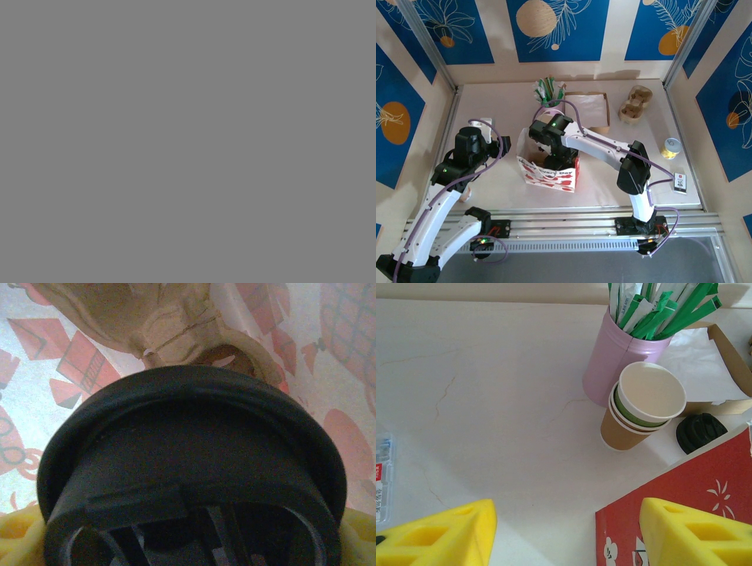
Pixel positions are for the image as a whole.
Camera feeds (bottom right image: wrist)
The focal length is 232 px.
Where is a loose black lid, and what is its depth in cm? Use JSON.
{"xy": [701, 432], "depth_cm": 39.2}
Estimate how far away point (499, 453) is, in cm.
35.4
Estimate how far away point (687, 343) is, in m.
0.514
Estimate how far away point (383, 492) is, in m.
0.290
